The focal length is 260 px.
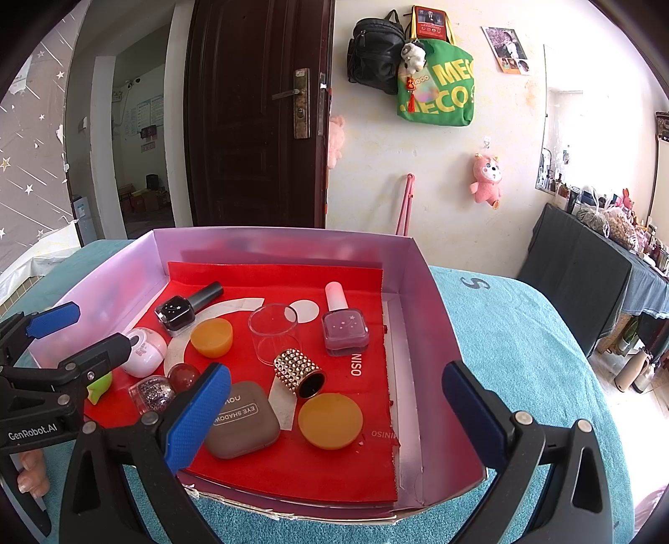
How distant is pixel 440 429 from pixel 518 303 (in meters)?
0.239

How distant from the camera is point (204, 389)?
0.082 m

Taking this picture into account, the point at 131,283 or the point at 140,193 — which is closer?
the point at 131,283

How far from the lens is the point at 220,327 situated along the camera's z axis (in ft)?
0.641

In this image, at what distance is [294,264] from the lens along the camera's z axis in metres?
0.256

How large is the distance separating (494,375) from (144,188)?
4.925 meters

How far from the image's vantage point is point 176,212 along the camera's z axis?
1.291 metres

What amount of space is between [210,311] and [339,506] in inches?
8.14

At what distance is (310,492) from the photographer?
0.353 feet

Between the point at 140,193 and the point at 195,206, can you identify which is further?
the point at 140,193

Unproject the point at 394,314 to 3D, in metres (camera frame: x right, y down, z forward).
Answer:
(0.056, 0.023, 0.237)

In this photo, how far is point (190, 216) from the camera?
1.264 meters

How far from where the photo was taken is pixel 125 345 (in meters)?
0.110

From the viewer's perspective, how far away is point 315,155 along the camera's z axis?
0.762 meters

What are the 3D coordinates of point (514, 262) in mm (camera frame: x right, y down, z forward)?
(991, -155, 1156)

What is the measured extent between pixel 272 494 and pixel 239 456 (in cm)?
3.2

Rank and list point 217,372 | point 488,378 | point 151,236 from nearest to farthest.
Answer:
point 217,372
point 488,378
point 151,236

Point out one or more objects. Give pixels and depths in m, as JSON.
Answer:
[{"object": "pink box", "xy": [422, 301], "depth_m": 0.185}, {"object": "eyeshadow case", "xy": [246, 422], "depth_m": 0.127}]
